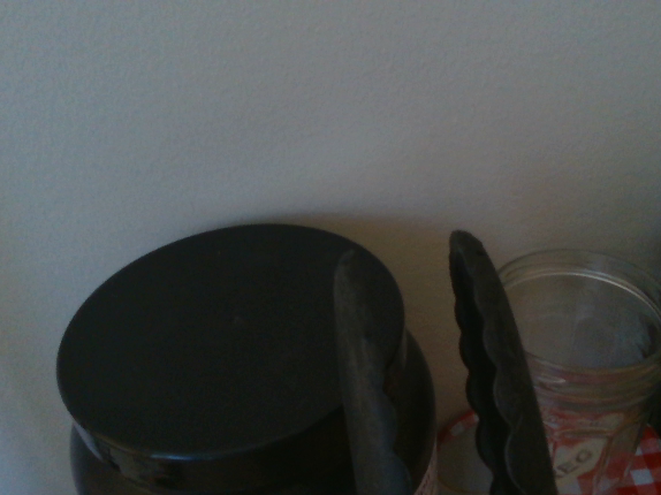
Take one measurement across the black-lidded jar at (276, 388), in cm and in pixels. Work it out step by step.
Physical span ≈ 12.4 cm
Endpoints: (60, 388), (432, 388)
Span in the image = 432 - 60 = 372 px
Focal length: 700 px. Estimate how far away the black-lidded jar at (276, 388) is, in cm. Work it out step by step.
Distance = focal length * physical span / span in the image = 700 * 12.4 / 372 = 23.3 cm
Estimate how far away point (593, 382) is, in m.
0.26
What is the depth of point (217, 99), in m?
0.25
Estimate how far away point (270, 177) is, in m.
0.27
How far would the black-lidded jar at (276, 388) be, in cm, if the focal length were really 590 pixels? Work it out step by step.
Distance = focal length * physical span / span in the image = 590 * 12.4 / 372 = 19.7 cm
